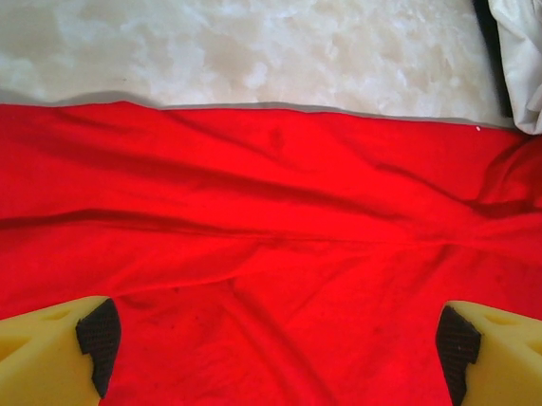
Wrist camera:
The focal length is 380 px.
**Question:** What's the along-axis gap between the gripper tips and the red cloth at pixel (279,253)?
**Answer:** Approximately 6.0 in.

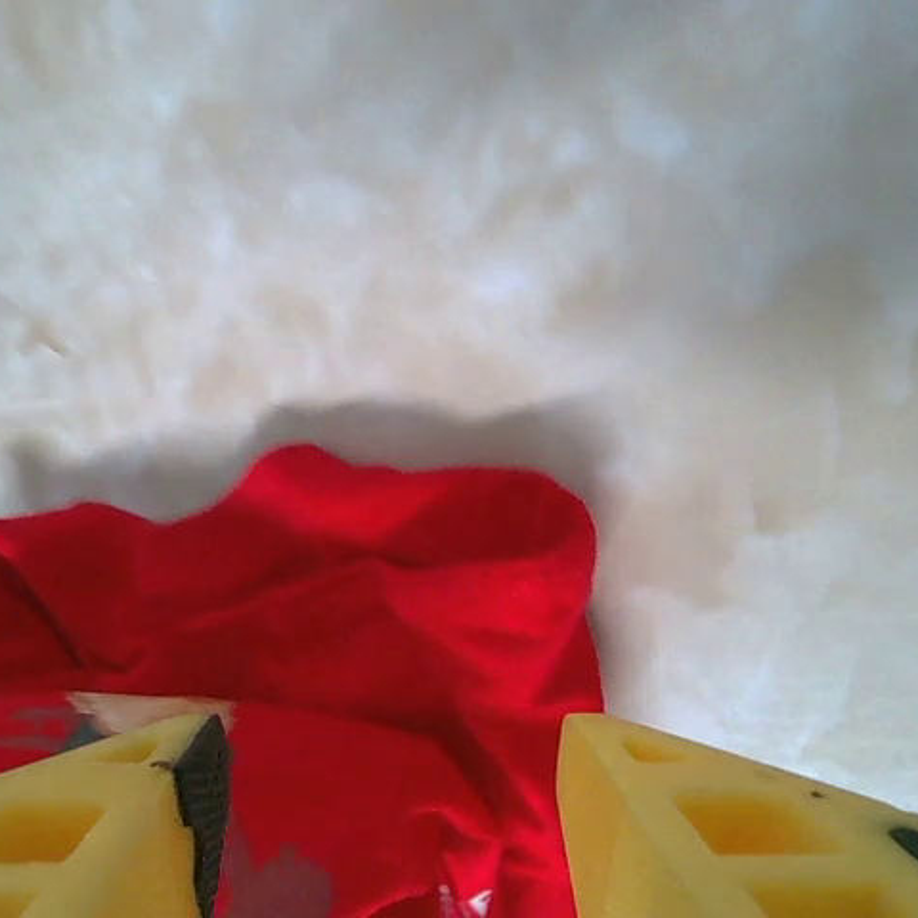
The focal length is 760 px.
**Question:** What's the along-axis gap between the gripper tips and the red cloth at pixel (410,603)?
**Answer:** Approximately 2.6 in.

